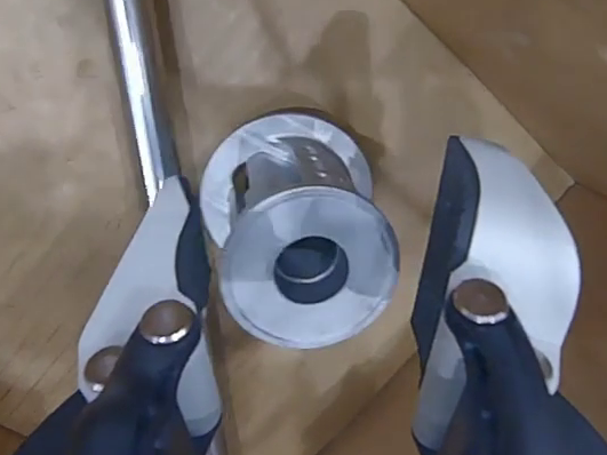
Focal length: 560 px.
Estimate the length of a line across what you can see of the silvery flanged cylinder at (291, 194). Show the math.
Real size ≈ 7.1 cm
Opposite edges: (272, 114), (327, 344)
Apparent size = √((327 - 272)² + (344 - 114)²) = 236 px
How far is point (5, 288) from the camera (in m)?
0.192
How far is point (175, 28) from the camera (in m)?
0.178
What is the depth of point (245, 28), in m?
0.183
